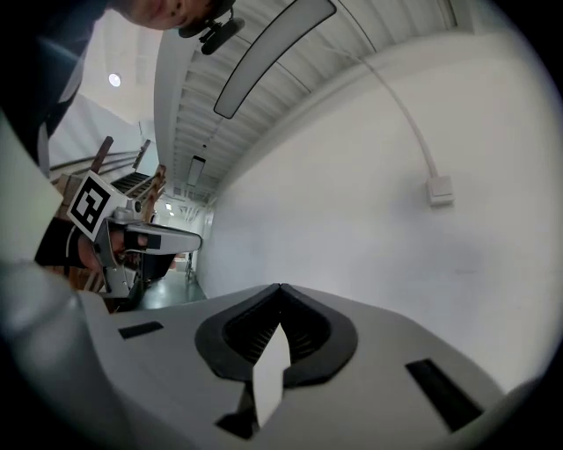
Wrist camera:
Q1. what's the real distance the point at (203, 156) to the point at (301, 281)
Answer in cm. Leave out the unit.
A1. 249.6

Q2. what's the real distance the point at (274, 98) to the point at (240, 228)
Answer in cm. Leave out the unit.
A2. 142.2

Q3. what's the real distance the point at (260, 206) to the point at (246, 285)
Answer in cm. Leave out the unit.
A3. 69.4

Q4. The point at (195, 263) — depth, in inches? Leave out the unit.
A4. 130.1

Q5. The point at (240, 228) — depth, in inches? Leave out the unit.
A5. 53.9

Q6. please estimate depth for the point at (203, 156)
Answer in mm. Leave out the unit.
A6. 2008

